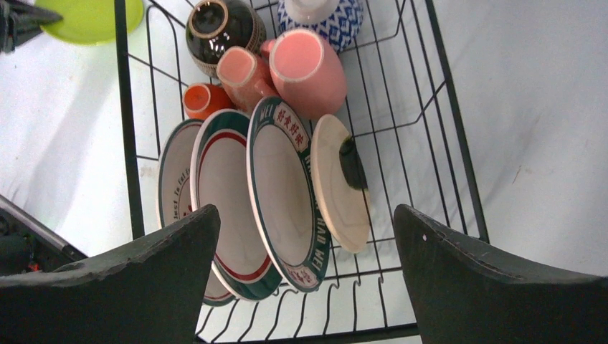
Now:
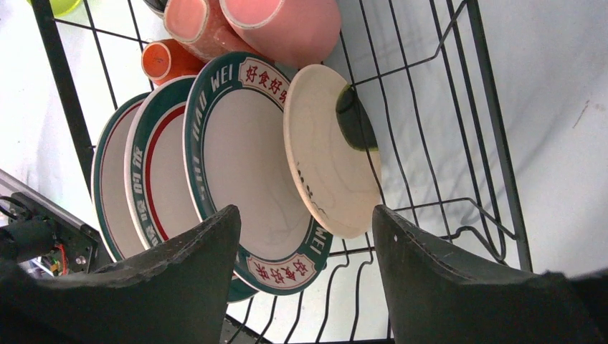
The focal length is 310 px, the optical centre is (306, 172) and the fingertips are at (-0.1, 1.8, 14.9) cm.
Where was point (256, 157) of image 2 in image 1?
[278, 180]
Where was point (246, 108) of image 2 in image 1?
[274, 142]
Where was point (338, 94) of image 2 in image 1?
[342, 141]
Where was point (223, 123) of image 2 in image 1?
[261, 147]
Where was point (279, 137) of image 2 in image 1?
[295, 167]
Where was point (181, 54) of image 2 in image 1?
[218, 96]
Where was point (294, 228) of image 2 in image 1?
[300, 247]
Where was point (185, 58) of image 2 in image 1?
[220, 99]
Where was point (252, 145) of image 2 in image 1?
[276, 170]
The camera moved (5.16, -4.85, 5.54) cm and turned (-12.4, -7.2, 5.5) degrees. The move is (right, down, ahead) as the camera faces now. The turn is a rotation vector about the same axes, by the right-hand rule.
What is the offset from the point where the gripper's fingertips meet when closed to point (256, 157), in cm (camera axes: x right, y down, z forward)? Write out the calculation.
Same point in image 1: (278, 180)
Lens distortion: small
With the camera's turn undone = (278, 180) rotated by (12.4, 7.2, -5.5) degrees = (315, 113)
Disparity in x = 315 − 256 = 59 px
Pixels from centre = 315 − 306 = 9 px
Depth = (focal length × move right − pixels from centre × move ahead) / disparity = (310 × 5.16 − 9 × 5.54) / 59 = (1599.6 − 49.86) / 59 = 1549.74 / 59 = 26.3 cm
Right of the camera = (x − centre x) × depth / focal length = (256 − 306) × 26.3 / 310 = -4.2 cm
Down from the camera = (y − centre y) × depth / focal length = (157 − 172) × 26.3 / 310 = -1.3 cm
From the fingertips = (right, down, depth) − fingertips = (-4.2, -1.3, 26.3) − (-0.1, 1.8, 14.9) = (-4.1, -3.1, 11.4) cm
If I closed now, would that point be between the fingertips? no
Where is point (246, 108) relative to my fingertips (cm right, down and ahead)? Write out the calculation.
Same point in image 1: (274, 142)
Lens distortion: small
With the camera's turn undone = (274, 142) rotated by (12.4, 7.2, -5.5) degrees = (306, 74)
Disparity in x = 306 − 246 = 60 px
Pixels from centre = 306 − 306 = 0 px
Depth = (focal length × move right − pixels from centre × move ahead) / disparity = (310 × 5.16 − 0 × 5.54) / 60 = (1599.6 − 0) / 60 = 1599.6 / 60 = 26.7 cm
Right of the camera = (x − centre x) × depth / focal length = (246 − 306) × 26.7 / 310 = -5.2 cm
Down from the camera = (y − centre y) × depth / focal length = (108 − 172) × 26.7 / 310 = -5.5 cm
From the fingertips = (right, down, depth) − fingertips = (-5.2, -5.5, 26.7) − (-0.1, 1.8, 14.9) = (-5.1, -7.3, 11.8) cm
If I closed now, would that point be between the fingertips? no
